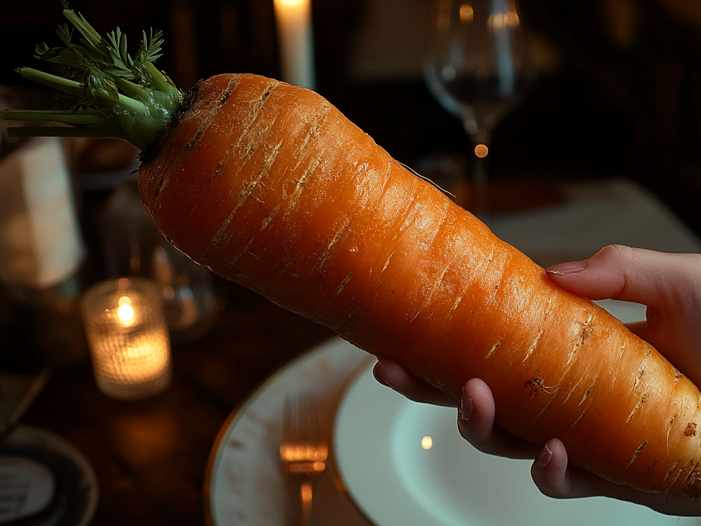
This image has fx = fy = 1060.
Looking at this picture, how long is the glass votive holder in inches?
2.9 inches

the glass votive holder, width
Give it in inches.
1.9 inches

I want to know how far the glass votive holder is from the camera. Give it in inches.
24.8 inches

